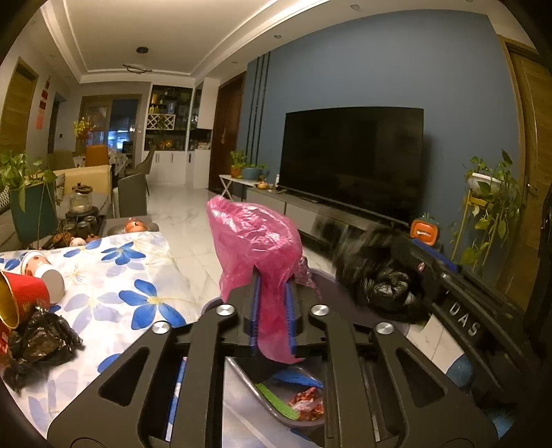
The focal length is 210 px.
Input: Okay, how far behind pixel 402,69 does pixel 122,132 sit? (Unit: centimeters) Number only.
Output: 221
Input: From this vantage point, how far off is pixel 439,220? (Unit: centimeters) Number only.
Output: 111
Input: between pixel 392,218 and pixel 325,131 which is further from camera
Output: pixel 325,131
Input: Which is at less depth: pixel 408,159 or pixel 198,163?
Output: pixel 408,159
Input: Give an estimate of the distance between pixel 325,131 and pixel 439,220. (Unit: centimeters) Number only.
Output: 115
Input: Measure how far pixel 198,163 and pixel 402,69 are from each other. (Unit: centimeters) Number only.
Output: 383
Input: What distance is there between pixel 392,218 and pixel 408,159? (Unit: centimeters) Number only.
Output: 42
